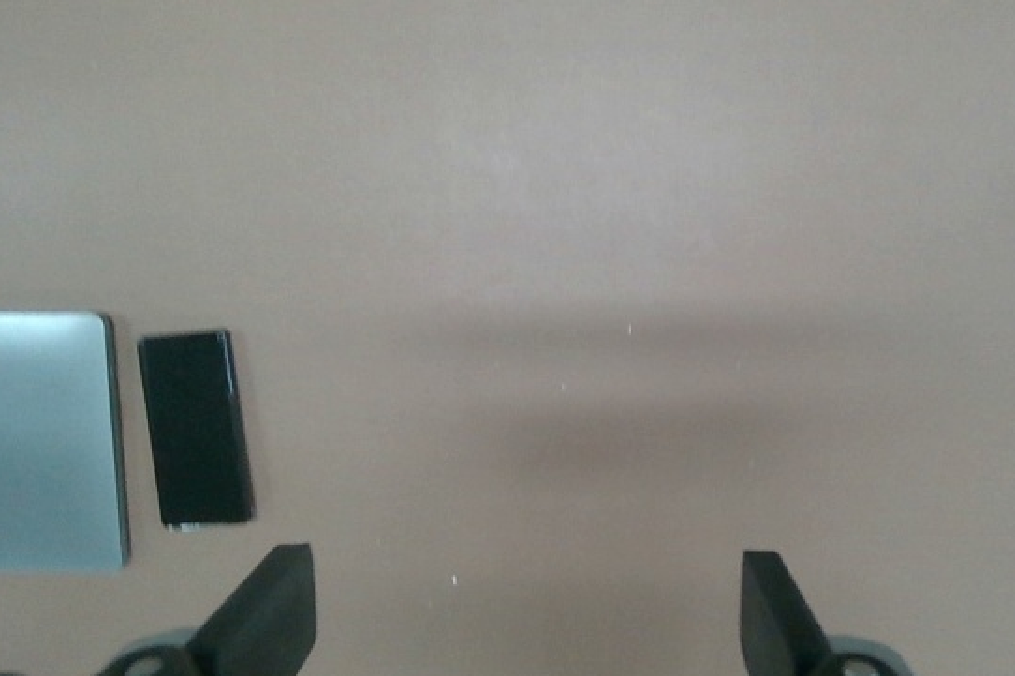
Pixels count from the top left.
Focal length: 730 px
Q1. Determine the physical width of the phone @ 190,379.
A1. 7.4 cm

